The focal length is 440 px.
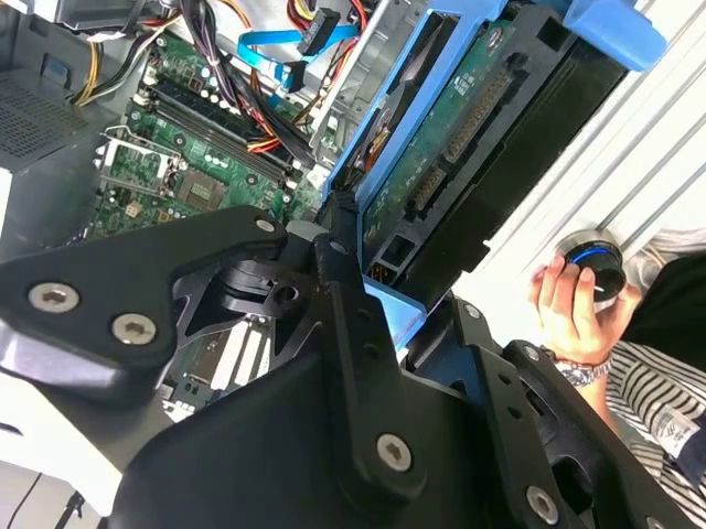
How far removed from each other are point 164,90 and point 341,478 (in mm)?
389

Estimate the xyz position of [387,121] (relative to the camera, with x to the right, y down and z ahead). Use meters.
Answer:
(0.014, -0.054, 0.167)

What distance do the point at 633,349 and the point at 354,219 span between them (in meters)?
0.759

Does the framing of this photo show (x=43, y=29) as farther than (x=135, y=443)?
Yes

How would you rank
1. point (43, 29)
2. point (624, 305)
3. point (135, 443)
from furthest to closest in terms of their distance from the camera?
point (624, 305) > point (43, 29) > point (135, 443)

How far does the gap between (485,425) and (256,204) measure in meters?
0.396

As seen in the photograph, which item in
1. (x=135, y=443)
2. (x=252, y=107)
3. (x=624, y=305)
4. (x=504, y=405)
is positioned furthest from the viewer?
(x=624, y=305)

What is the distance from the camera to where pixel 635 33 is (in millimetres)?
86

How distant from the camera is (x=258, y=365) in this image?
0.485 m

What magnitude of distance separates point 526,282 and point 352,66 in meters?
0.349

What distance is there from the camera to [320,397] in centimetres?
7.4

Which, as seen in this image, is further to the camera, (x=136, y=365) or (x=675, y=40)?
(x=675, y=40)

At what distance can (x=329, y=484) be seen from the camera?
0.201 ft

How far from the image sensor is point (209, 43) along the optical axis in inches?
12.03

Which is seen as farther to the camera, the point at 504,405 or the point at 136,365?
the point at 504,405

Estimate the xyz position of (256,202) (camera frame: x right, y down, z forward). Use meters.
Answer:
(-0.095, -0.061, 0.444)

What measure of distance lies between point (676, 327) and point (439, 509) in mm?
830

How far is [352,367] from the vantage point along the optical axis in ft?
0.246

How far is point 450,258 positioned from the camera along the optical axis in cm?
12.2

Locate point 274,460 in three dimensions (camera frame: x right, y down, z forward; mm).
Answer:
(-11, 28, 61)

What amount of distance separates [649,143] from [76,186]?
21.38 inches

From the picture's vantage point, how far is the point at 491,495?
6.9 cm

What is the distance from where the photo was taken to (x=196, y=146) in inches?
16.34
